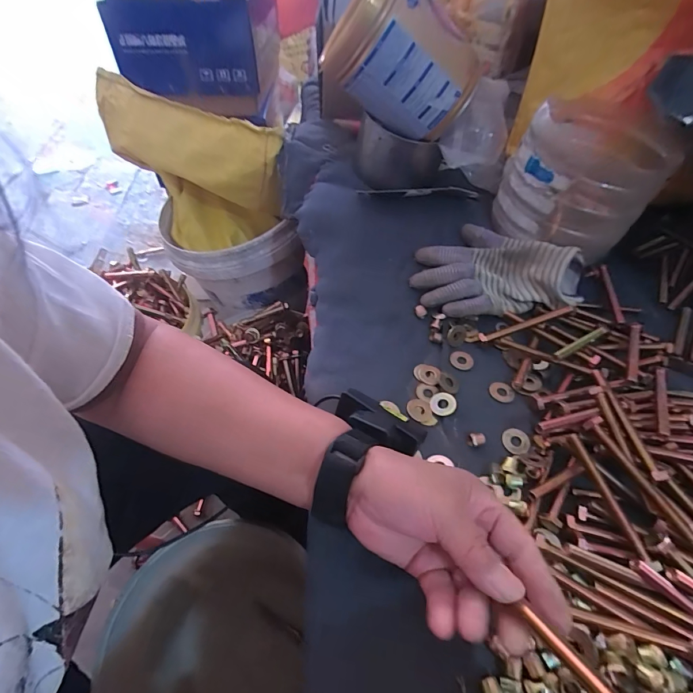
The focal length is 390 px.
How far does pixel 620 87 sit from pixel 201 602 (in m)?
0.98

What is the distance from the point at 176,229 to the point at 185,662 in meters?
0.74

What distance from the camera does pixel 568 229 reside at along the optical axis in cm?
45.9

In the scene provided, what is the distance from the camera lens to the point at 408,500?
0.756 feet

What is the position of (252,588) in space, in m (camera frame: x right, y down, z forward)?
(-0.167, 0.430, 0.694)

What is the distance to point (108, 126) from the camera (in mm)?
682

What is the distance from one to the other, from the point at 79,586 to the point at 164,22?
96.8cm

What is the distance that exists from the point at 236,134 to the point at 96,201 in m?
1.01

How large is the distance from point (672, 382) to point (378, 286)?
12.91 inches

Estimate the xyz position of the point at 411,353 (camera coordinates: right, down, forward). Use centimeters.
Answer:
(7.1, 0.7, 42.4)

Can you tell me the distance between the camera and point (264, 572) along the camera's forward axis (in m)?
0.71

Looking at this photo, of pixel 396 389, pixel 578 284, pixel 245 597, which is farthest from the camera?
pixel 245 597

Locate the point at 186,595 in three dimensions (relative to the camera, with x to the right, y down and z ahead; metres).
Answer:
(-0.250, 0.388, 0.609)

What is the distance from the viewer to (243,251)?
658mm

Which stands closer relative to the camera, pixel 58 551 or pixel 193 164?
pixel 58 551

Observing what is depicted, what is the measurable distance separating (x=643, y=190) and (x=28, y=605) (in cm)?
62.9

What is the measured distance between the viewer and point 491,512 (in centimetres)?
25.0

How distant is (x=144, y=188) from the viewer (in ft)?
4.60

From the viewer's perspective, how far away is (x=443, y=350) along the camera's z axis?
430 mm

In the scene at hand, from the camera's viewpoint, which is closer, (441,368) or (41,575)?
(41,575)

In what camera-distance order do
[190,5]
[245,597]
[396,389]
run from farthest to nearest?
[190,5], [245,597], [396,389]

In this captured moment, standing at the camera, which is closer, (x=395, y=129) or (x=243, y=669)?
(x=395, y=129)

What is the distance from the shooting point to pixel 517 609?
215mm
